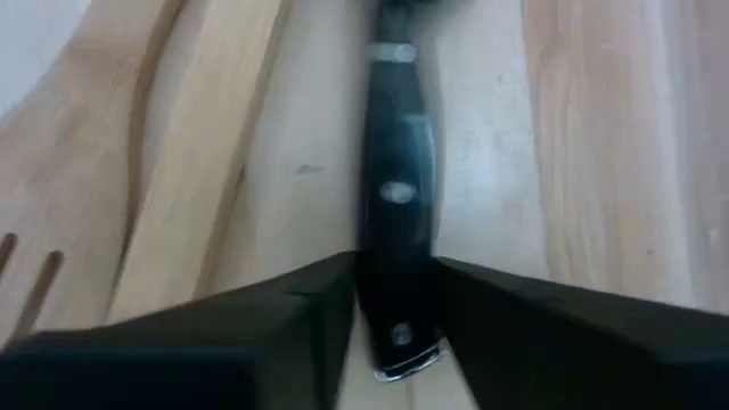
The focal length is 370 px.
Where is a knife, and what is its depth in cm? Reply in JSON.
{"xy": [395, 194], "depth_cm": 9.2}
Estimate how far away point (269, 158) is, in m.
0.10
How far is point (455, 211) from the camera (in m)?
0.10
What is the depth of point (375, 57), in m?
0.09
